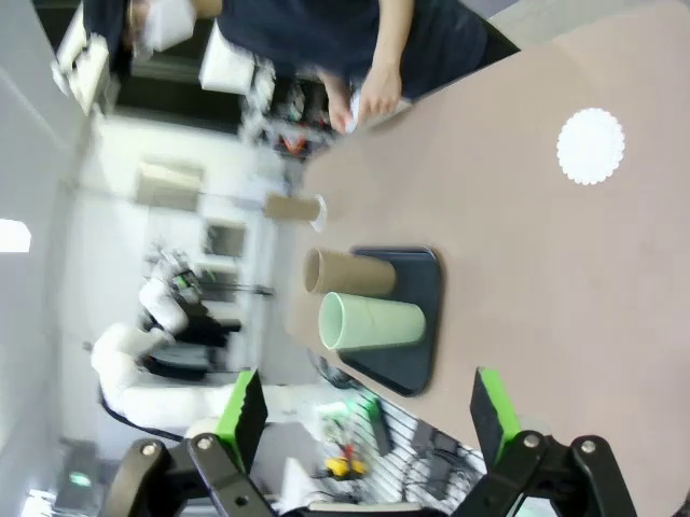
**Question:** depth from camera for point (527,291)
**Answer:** 0.46 meters

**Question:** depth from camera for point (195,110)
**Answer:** 4.17 meters

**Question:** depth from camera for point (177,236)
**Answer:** 4.13 meters

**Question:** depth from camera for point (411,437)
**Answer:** 0.83 meters

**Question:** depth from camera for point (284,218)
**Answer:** 1.05 meters

